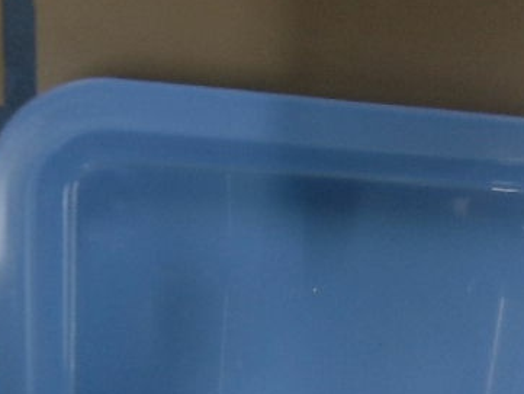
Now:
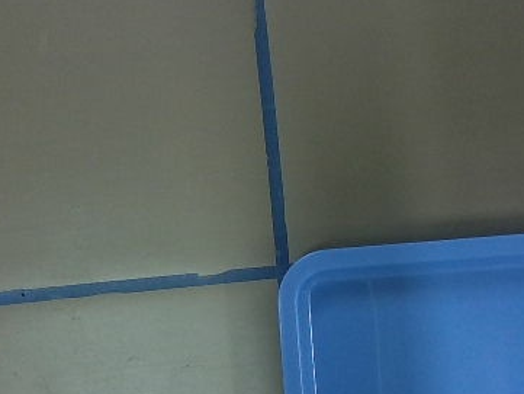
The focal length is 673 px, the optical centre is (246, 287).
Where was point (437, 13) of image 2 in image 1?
out of view
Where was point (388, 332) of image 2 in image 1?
[239, 287]
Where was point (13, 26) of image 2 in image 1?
out of view
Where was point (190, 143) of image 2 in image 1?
out of view
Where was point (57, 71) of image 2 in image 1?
out of view
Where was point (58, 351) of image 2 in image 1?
out of view
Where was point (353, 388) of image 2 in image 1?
out of view
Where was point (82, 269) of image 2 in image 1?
out of view
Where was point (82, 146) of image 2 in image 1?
out of view
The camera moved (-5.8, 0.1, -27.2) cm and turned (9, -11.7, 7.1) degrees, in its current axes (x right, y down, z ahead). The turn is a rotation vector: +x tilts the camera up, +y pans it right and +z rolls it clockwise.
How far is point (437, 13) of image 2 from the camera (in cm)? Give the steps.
Match in image 1: out of view, so can't triangulate
Depth by eye ≈ 49.1 cm
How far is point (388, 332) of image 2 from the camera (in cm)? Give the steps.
Match in image 1: (239, 287)
Lens distortion: small
Corrected for the turn = (239, 287) rotated by (-9, 11.7, -7.1) degrees = (386, 387)
Parallax in y = 387 - 332 = 55 px
Pixels from centre = 387 - 287 = 100 px
Depth = (focal length · move down - pixels from centre · move ahead) / parallax = (673 · 0.1 - 100 · (-27.2)) / 55 = (67.3 - (-2720)) / 55 = 2787.3 / 55 = 50.7 cm
